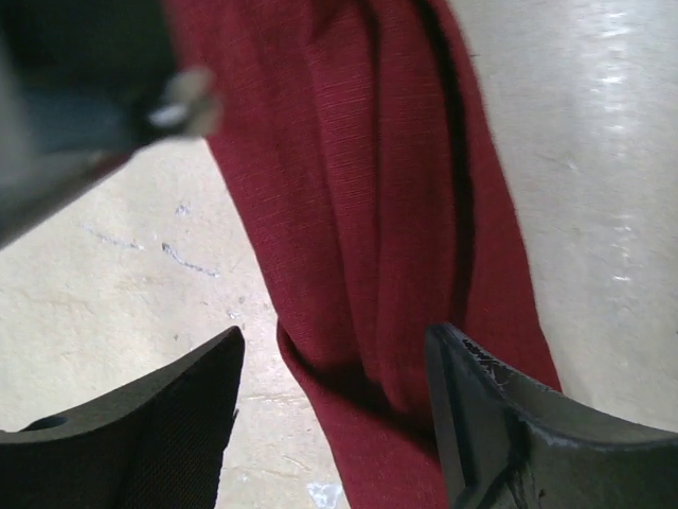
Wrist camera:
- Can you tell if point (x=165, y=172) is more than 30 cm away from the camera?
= no
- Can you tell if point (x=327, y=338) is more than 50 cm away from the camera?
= no
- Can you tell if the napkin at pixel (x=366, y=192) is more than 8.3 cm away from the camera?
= yes
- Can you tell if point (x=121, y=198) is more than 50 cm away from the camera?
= no
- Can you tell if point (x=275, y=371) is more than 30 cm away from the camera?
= no
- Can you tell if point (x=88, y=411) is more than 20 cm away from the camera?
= no
